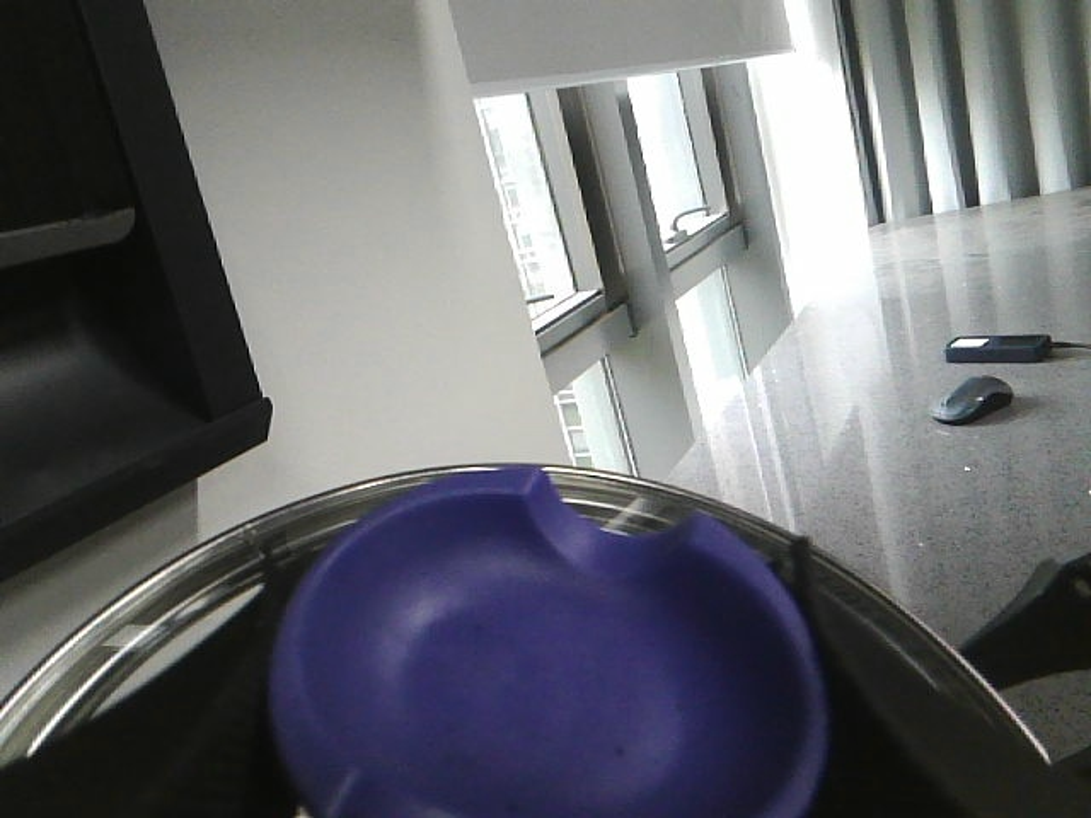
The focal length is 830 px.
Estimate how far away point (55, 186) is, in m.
0.377
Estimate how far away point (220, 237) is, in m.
0.497
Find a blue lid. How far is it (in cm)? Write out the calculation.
Location: (490, 655)
Edge pixels: (278, 642), (810, 642)
Apparent span = 810 - 278 = 532 px
Actual span ≈ 5.2 cm
Depth = focal length · actual span / apparent span = 830 · 5.2 / 532 = 8.1 cm
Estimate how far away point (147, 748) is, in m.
0.065
